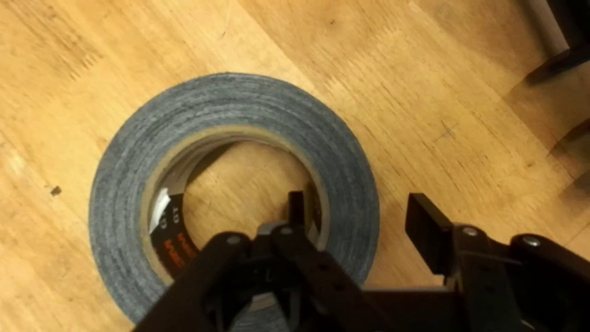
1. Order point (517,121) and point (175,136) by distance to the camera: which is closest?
Point (175,136).
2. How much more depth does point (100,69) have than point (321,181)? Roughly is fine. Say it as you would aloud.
Four centimetres.
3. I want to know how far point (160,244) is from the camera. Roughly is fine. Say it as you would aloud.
Sixteen centimetres.
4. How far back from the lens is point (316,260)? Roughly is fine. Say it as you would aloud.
Ten centimetres.
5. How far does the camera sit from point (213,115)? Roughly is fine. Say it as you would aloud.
Fifteen centimetres.
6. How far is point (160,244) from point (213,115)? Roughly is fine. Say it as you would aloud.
Six centimetres.
